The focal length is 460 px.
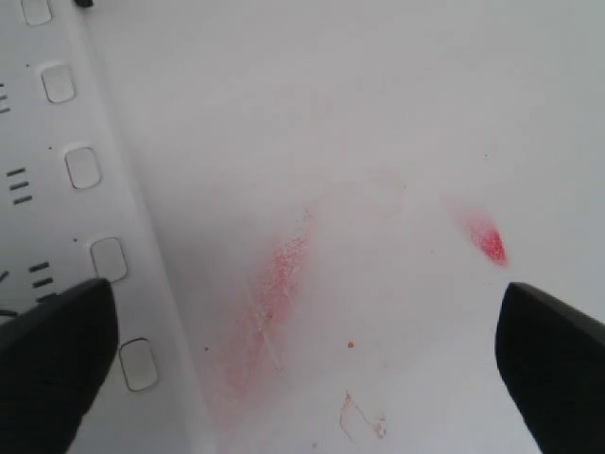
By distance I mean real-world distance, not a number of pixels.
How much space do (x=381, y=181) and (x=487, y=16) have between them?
0.13 metres

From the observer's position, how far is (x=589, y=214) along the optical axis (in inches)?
9.79

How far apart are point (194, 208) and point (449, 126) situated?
143 millimetres

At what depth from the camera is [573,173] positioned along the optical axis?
255 mm

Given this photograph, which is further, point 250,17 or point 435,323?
point 250,17

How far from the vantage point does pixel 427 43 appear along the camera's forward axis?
0.27 meters

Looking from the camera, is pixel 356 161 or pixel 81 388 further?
pixel 356 161

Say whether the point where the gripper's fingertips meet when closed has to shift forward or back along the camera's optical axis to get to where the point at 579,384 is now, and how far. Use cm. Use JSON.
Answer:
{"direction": "back", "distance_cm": 3.0}

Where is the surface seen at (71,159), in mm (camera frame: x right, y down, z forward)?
(-97, -20, 198)

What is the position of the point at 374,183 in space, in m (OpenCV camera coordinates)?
(0.038, -0.012, 0.241)

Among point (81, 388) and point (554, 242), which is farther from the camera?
point (554, 242)

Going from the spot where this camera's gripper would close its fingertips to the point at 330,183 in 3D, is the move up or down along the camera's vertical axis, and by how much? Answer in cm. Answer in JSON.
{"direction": "up", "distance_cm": 4.6}

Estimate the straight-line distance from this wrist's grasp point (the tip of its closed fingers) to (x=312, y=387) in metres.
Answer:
0.10

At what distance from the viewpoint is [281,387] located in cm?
20.9

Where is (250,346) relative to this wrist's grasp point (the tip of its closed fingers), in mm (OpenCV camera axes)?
(-25, 29, 92)

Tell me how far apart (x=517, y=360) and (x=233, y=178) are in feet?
0.52

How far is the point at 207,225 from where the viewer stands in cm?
22.6

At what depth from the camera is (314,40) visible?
0.860 ft

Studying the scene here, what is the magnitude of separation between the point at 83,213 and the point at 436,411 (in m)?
0.18

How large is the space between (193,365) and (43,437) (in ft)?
0.39

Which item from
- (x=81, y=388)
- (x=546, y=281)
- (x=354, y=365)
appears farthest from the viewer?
(x=546, y=281)

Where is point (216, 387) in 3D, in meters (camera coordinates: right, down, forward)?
(-0.037, 0.079, 0.206)

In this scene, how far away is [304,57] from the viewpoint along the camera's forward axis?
0.26m

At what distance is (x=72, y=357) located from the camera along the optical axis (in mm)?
101

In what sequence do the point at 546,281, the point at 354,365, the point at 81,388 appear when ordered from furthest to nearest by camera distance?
the point at 546,281 → the point at 354,365 → the point at 81,388

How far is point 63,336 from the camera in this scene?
9.7cm

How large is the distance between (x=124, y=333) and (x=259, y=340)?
6.0 cm
